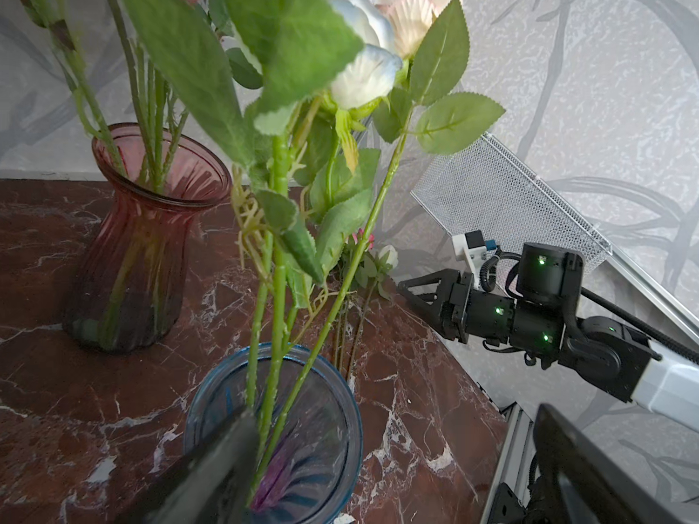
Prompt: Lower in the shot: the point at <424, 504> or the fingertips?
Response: the point at <424, 504>

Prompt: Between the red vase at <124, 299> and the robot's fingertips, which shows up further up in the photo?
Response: the red vase at <124, 299>

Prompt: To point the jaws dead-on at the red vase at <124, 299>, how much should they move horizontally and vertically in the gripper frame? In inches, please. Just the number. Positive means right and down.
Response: -10.5, 3.9

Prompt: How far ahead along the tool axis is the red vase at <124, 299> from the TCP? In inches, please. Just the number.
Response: 7.5

